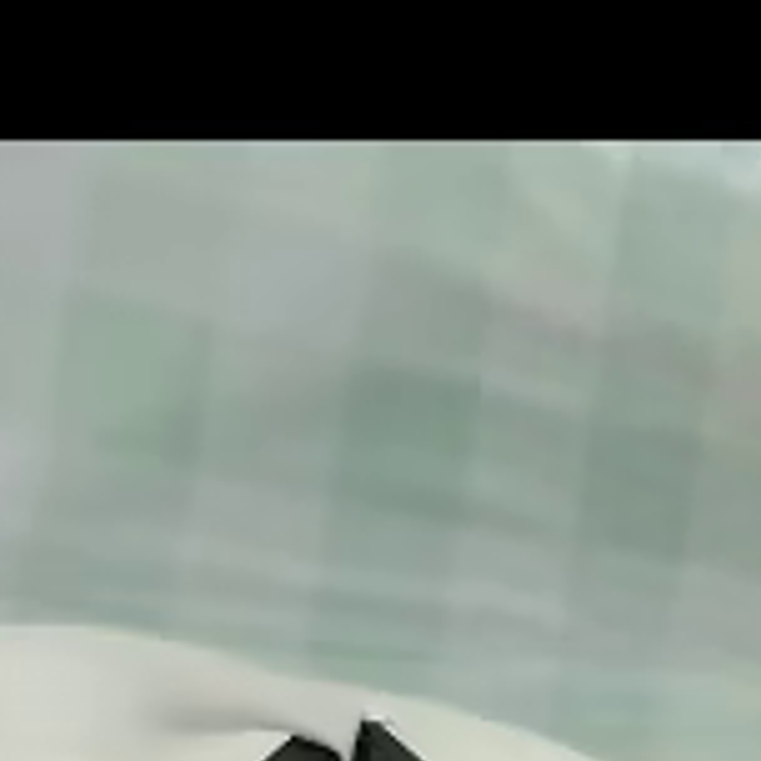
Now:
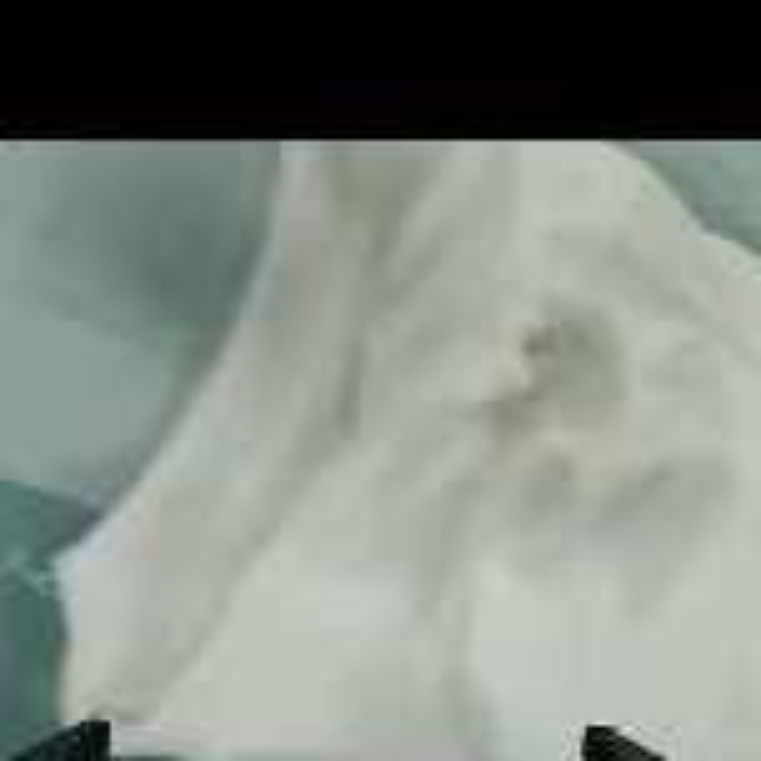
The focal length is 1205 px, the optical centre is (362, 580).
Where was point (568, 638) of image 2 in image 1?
out of view
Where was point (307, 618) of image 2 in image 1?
out of view
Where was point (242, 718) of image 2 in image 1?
out of view
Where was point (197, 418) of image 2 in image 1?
out of view
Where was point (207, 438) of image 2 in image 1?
out of view
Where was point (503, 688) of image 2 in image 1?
out of view
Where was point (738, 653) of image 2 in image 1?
out of view
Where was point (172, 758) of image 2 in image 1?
out of view
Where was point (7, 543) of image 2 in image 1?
out of view
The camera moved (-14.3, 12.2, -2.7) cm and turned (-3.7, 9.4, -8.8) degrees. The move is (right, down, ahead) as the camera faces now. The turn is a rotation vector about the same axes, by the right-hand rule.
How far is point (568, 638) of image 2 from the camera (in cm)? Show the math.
Same point in image 1: out of view, so can't triangulate
Depth by eye ≈ 36.5 cm
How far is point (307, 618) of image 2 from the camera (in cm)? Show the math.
Same point in image 1: out of view, so can't triangulate
Depth by eye ≈ 32.0 cm
